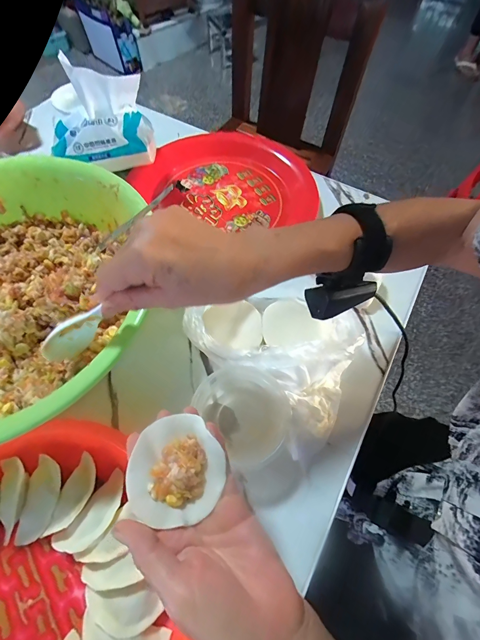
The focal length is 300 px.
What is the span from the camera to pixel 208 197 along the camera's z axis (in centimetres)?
48.9

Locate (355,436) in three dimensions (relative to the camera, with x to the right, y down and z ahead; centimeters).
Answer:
(13.3, 13.4, 34.4)

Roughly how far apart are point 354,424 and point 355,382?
4.9 cm

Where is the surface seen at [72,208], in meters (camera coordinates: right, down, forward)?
(-0.229, -0.152, 0.407)

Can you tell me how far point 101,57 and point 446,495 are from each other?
232.1cm

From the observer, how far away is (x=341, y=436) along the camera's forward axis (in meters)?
0.340

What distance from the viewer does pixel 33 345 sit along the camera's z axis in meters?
0.309

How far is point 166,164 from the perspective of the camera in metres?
0.505

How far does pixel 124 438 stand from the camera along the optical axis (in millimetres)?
306

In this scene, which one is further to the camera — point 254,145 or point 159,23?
point 159,23

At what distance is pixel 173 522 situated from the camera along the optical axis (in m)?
0.208

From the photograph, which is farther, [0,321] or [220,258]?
[0,321]

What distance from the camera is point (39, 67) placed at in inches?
63.82

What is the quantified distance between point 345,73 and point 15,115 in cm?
74.3

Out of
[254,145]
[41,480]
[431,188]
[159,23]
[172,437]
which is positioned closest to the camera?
[172,437]

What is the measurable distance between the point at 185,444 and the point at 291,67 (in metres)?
0.947

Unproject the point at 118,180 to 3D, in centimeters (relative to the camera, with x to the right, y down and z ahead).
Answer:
(-14.7, -16.8, 35.9)

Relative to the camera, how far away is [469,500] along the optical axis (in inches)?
8.51

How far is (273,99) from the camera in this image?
0.861 metres

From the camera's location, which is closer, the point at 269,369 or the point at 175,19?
the point at 269,369

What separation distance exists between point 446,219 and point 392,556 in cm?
34.7

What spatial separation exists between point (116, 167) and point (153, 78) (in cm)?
167.0

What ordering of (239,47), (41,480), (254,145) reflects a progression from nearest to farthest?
(41,480)
(254,145)
(239,47)
